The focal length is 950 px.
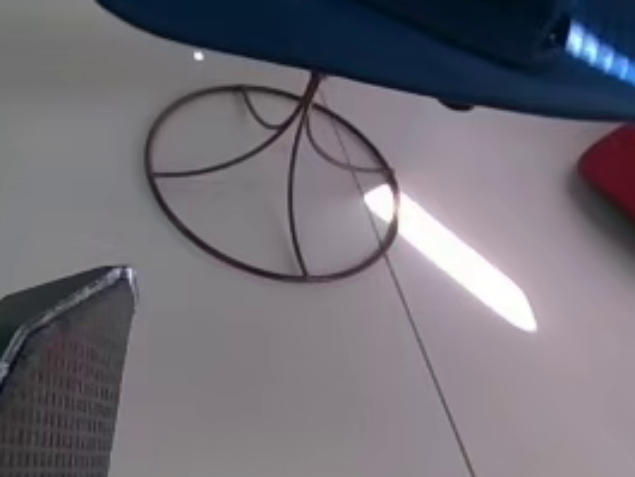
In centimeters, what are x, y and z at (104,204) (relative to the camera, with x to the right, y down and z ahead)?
(-11.1, -1.7, 49.7)

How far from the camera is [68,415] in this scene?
8.3 centimetres

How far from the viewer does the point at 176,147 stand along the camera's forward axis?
54.3cm

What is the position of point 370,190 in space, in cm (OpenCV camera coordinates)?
(3.3, -2.9, 58.1)

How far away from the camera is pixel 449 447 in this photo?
0.47 meters

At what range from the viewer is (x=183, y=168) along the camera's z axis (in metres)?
0.53

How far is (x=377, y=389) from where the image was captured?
481 mm

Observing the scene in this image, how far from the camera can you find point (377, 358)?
0.49 metres

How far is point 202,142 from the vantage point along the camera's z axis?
554 millimetres

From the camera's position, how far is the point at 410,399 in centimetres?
48.4

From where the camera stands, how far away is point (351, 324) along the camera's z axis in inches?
19.83

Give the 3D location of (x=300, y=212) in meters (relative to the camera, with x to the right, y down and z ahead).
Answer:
(-0.009, -0.015, 0.546)
